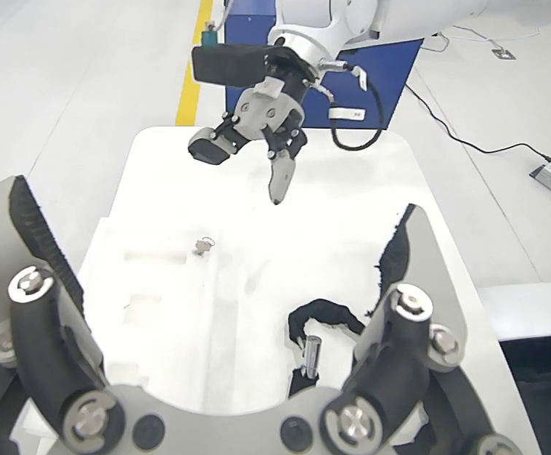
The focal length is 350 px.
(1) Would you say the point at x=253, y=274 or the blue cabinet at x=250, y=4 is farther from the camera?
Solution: the blue cabinet at x=250, y=4
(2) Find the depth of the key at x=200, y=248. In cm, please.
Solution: 53.2 centimetres
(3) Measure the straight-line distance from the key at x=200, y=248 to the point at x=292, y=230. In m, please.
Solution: 0.166 metres
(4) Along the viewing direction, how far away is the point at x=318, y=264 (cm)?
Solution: 58.0 centimetres
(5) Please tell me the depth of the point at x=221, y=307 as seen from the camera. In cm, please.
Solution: 52.1 centimetres
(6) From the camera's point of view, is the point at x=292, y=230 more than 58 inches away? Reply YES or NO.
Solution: NO
